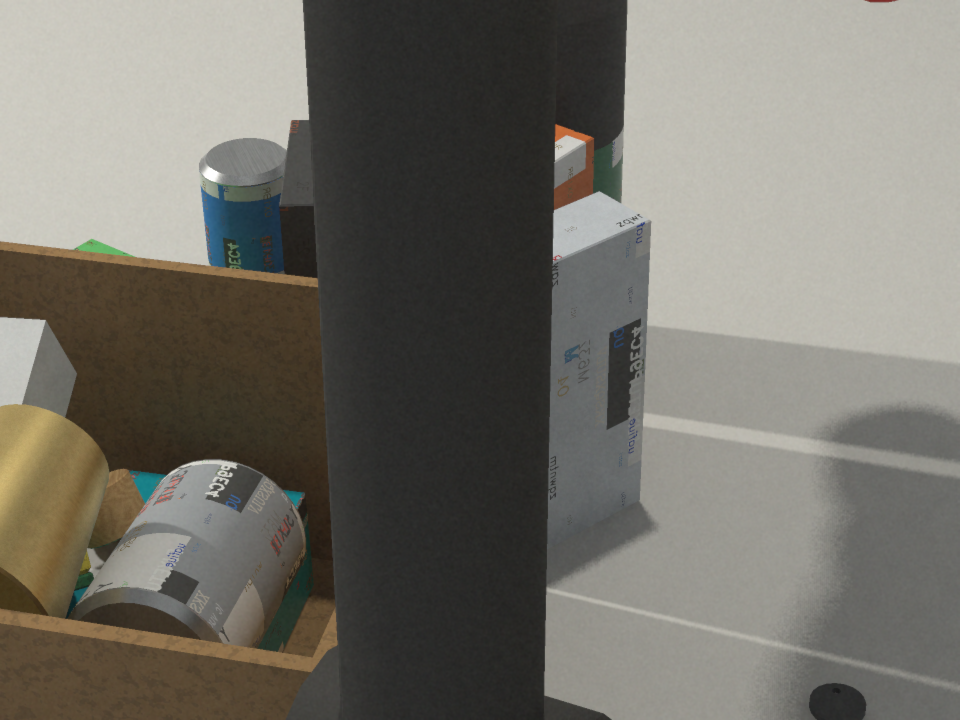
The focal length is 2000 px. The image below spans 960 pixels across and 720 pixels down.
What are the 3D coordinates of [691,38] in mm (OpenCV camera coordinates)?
(165, -251, 1561)

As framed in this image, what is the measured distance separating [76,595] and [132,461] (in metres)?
0.119

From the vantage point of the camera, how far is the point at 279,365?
0.973 m

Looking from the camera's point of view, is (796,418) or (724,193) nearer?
(796,418)

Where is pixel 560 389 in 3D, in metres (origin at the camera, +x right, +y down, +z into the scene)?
(0.040, 0.015, 0.994)

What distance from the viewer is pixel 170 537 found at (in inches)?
32.72

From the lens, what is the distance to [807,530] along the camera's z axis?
3.465 feet

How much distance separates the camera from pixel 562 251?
95.7 cm

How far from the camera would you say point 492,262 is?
51.9cm

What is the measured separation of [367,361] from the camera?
537 mm

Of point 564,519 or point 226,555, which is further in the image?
point 564,519

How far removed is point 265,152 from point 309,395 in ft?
0.674

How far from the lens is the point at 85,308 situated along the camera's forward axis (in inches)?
38.65

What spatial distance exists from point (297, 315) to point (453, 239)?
0.451 m

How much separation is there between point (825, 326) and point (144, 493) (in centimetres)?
44.9

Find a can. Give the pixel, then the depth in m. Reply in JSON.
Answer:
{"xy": [202, 558], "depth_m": 0.824}

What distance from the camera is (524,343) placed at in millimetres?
541

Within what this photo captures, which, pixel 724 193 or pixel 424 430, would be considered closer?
pixel 424 430
